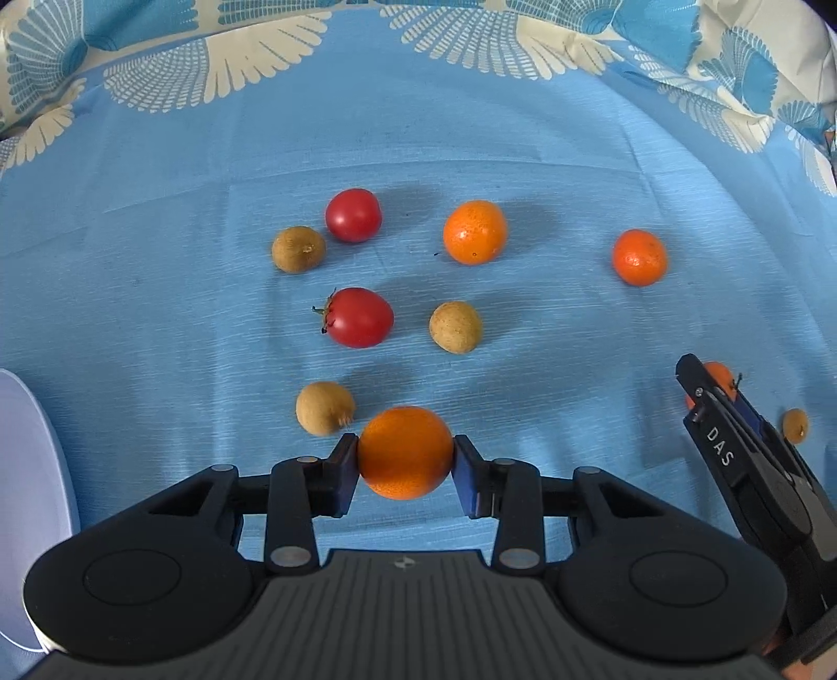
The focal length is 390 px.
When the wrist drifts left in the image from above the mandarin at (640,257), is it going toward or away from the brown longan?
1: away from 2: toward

2

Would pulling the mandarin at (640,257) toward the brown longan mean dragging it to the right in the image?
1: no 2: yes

1

